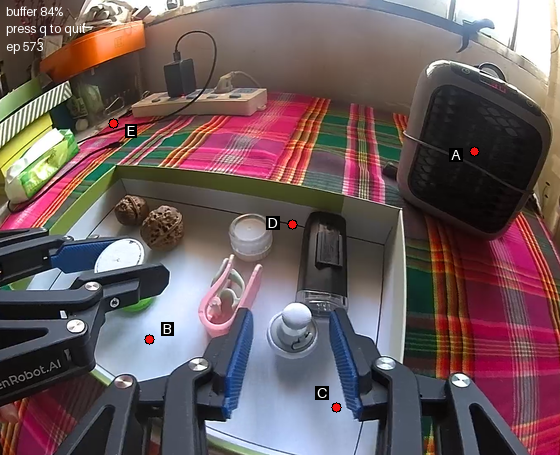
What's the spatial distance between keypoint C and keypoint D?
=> around 4.8 inches
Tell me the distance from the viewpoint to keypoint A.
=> around 5.4 inches
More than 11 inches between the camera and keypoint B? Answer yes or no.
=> no
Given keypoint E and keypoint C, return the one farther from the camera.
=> keypoint E
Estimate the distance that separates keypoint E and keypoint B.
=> around 19.0 inches
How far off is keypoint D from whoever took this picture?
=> around 7.2 inches
